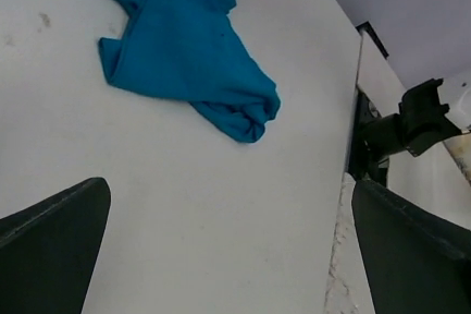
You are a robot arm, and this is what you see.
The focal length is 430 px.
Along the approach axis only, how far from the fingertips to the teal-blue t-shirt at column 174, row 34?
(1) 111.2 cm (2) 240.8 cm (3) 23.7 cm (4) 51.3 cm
3
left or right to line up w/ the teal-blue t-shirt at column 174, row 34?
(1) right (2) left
2
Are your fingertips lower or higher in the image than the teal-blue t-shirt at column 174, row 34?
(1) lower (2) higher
1
